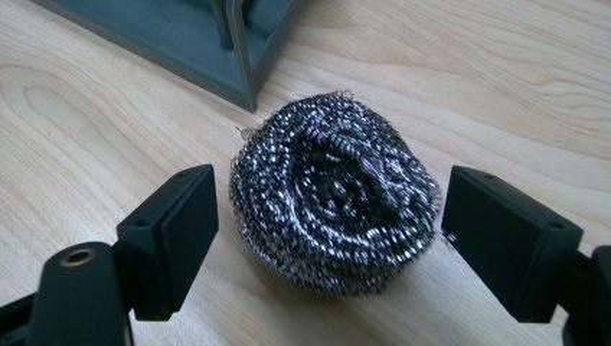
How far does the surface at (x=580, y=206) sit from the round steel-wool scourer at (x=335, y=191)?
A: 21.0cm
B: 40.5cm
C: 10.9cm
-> C
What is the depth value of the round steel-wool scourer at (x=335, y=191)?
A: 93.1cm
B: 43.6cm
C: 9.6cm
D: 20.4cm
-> C
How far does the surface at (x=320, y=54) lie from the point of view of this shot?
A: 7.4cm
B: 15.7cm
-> B
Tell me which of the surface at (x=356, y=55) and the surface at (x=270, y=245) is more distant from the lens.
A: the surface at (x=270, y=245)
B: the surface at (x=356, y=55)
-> B
